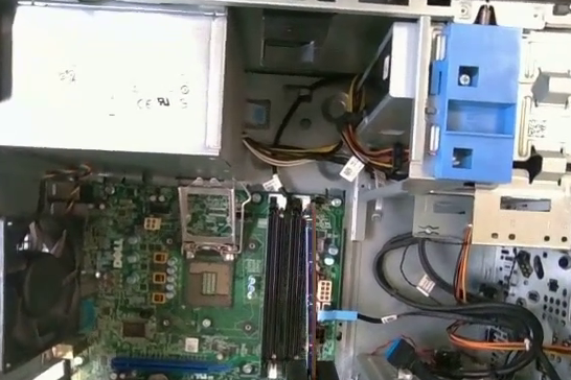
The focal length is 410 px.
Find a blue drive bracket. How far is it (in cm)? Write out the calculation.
Pixel: (474, 78)
Edges: (467, 181), (478, 25)
Size in pixels = sqrt((478 - 467)**2 + (181 - 25)**2) = 156 px
Physical size ~ 8.3 cm
Depth = focal length * physical size / size in pixels = 410 * 8.3 / 156 = 21.8 cm
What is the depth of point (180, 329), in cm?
38.0
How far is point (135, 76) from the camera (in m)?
0.226
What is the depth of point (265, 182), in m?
0.380
